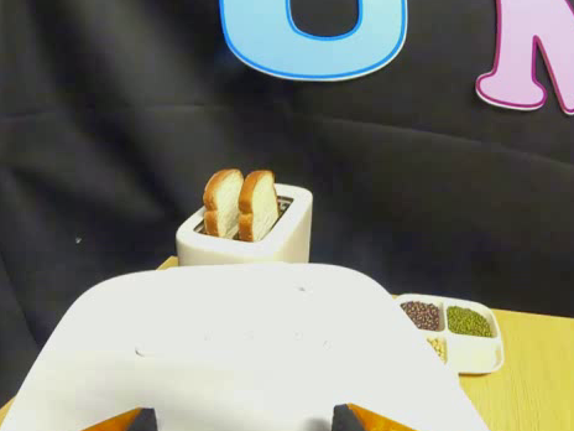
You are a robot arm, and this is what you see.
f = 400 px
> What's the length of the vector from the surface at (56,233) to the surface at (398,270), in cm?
68.2cm
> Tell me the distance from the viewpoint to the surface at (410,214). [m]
0.599m
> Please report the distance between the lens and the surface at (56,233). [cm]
73.0cm
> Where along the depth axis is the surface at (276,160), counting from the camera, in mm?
611mm
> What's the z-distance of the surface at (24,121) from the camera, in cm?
63.7cm
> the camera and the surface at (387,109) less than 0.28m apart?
No
